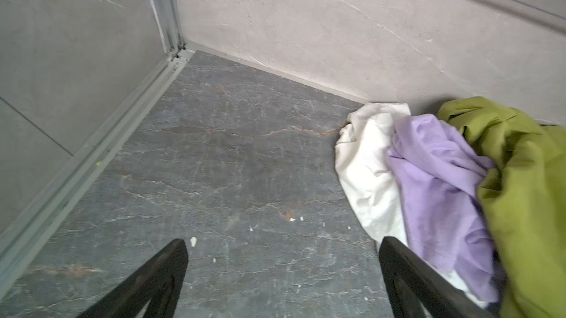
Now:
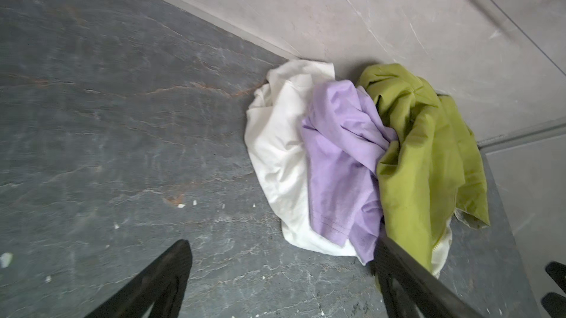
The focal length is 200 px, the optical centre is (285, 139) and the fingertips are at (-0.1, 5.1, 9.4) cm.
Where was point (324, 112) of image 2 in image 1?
[411, 141]
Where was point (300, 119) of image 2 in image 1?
[385, 151]
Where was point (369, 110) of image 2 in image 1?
[456, 139]
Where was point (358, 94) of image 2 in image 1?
[442, 125]
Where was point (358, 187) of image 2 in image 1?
[458, 211]
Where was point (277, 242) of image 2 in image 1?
[374, 266]
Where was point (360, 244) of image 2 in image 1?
[471, 278]
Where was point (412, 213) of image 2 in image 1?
[534, 242]
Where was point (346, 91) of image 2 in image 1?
[429, 123]
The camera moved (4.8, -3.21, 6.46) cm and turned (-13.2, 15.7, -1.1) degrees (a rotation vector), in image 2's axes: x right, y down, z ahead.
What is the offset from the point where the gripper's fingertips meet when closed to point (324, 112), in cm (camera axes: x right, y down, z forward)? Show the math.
In image 1: (411, 141)
Lens distortion: small
Without the rotation = (411, 141) rotated by (13.2, -15.7, 1.1) degrees = (346, 98)
Disparity in x = 346 - 324 = 22 px
Pixels from centre = 346 - 285 = 61 px
Depth = (focal length * move right - pixels from centre * move ahead) / disparity = (200 * 4.8 - 61 * 6.46) / 22 = (960 - 394.06) / 22 = 565.94 / 22 = 25.7 cm
Right of the camera: about 5.0 cm
Down from the camera: about -3.2 cm
Offset = (right, down, depth) - fingertips = (5.0, -3.2, 25.7) - (-0.1, 5.1, 9.4) = (5.1, -8.3, 16.3) cm
Is that point where the fingertips would close? no
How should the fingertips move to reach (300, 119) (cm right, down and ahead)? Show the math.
In image 1: (385, 151)
Lens distortion: small
Without the rotation = (385, 151) rotated by (13.2, -15.7, 1.1) degrees = (324, 107)
Disparity in x = 324 - 300 = 24 px
Pixels from centre = 324 - 285 = 39 px
Depth = (focal length * move right - pixels from centre * move ahead) / disparity = (200 * 4.8 - 39 * 6.46) / 24 = (960 - 251.94) / 24 = 708.06 / 24 = 29.5 cm
Right of the camera: about 2.3 cm
Down from the camera: about -2.6 cm
Offset = (right, down, depth) - fingertips = (2.3, -2.6, 29.5) - (-0.1, 5.1, 9.4) = (2.4, -7.7, 20.1) cm
Is that point where the fingertips would close? no
